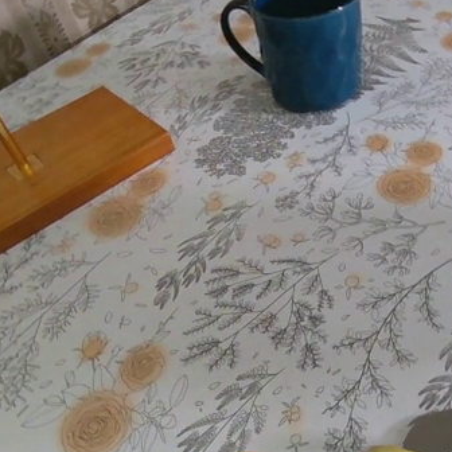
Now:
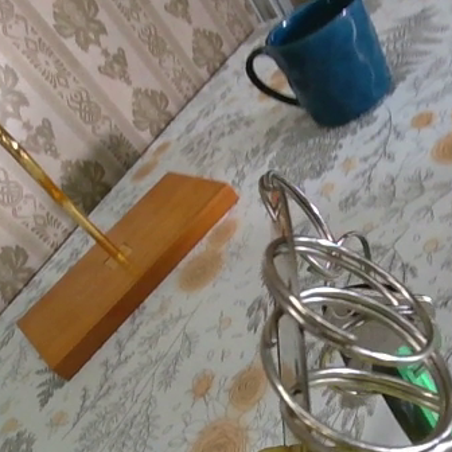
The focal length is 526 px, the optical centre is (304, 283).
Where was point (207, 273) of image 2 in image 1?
[123, 223]
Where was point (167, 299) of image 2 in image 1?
[71, 236]
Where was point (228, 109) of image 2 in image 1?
[183, 36]
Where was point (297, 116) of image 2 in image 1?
[256, 80]
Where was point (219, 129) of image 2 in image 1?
[169, 56]
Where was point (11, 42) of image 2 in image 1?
out of view
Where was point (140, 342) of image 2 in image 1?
[31, 275]
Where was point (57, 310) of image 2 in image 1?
out of view
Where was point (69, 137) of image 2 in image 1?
out of view
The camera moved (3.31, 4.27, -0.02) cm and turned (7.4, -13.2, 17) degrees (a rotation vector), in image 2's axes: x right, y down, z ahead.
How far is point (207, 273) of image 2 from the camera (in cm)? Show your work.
Same point in image 1: (123, 223)
Lens distortion: small
Corrected for the turn = (123, 223) rotated by (-7.4, 13.2, -17) degrees = (250, 327)
Disparity in y = 327 − 273 = 54 px
Pixels from centre = 327 − 283 = 44 px
Depth = (focal length × move down − pixels from centre × move ahead) ÷ disparity = (526 × 4.27 − 44 × (-0.02)) ÷ 54 = (2246.02 − (-0.88)) ÷ 54 = 2246.9 ÷ 54 = 41.6 cm
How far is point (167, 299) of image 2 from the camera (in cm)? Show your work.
Same point in image 1: (71, 236)
Lens distortion: small
Corrected for the turn = (71, 236) rotated by (-7.4, 13.2, -17) degrees = (209, 353)
Disparity in y = 353 − 299 = 54 px
Pixels from centre = 353 − 283 = 70 px
Depth = (focal length × move down − pixels from centre × move ahead) ÷ disparity = (526 × 4.27 − 70 × (-0.02)) ÷ 54 = (2246.02 − (-1.4)) ÷ 54 = 2247.42 ÷ 54 = 41.6 cm
